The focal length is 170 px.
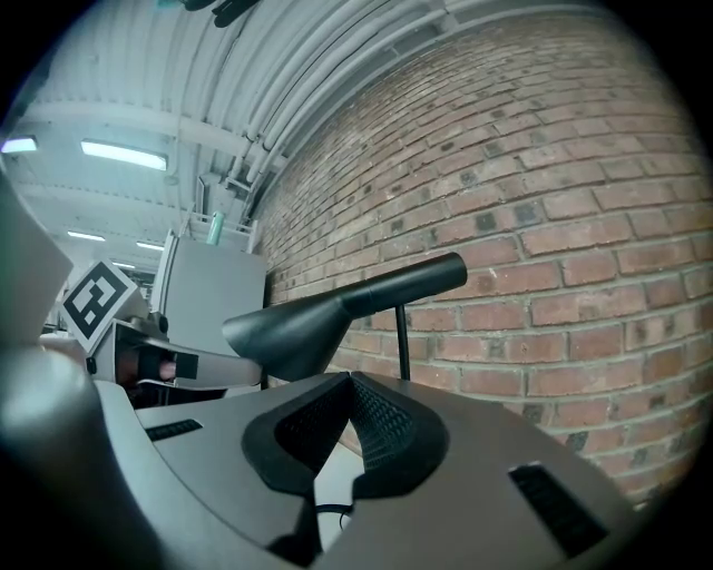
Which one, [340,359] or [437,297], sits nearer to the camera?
[437,297]

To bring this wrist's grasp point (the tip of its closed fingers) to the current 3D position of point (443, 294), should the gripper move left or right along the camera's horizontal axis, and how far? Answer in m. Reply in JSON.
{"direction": "right", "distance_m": 0.180}

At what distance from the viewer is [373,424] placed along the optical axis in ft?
0.254

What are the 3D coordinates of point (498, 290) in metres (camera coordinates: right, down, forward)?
(0.247, 0.004, 0.239)

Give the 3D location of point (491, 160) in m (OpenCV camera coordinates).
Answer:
(0.291, -0.272, 0.248)

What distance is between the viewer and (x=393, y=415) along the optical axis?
0.066 metres

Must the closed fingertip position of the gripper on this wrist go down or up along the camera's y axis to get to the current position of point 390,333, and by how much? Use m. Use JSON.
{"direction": "down", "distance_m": 0.053}

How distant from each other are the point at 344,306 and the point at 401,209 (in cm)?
34.4

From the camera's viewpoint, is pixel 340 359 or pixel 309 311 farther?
pixel 340 359

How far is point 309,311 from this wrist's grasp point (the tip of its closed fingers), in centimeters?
7.5

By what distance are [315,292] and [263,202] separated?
1.688 metres

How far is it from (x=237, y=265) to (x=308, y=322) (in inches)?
32.59

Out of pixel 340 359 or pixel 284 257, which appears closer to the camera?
pixel 340 359

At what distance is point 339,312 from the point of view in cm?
16.9

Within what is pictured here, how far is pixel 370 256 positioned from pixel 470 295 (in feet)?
0.878

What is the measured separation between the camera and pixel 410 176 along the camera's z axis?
391 millimetres

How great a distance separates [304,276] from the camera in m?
0.687

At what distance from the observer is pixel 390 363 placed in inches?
14.34

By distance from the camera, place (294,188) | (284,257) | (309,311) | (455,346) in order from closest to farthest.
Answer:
(309,311)
(455,346)
(284,257)
(294,188)

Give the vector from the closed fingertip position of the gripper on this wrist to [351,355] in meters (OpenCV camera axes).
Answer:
(-0.005, 0.137, 0.343)

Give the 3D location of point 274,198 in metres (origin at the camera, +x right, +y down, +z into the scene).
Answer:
(-0.713, -0.784, 1.294)

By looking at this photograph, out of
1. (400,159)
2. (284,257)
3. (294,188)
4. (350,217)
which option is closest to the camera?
(400,159)

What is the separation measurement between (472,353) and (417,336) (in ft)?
0.374

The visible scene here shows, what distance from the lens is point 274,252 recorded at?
39.96 inches

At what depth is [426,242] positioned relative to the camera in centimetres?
34.7

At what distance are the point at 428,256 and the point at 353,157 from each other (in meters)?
0.544

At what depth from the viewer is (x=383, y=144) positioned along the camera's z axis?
473 millimetres
